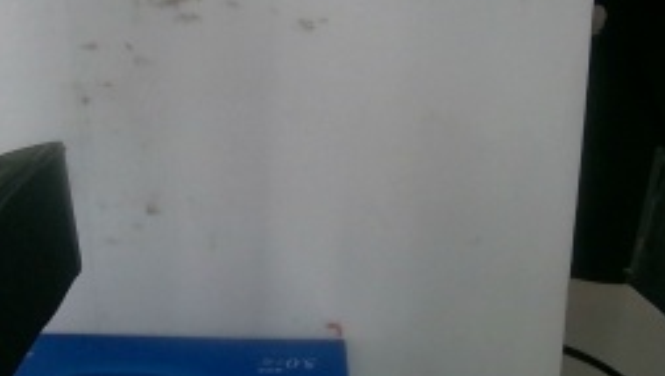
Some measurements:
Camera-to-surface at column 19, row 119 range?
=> 0.320 metres
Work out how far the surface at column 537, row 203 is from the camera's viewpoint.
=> 0.350 metres
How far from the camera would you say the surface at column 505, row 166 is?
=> 0.343 metres
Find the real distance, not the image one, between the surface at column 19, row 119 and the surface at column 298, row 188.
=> 0.169 metres
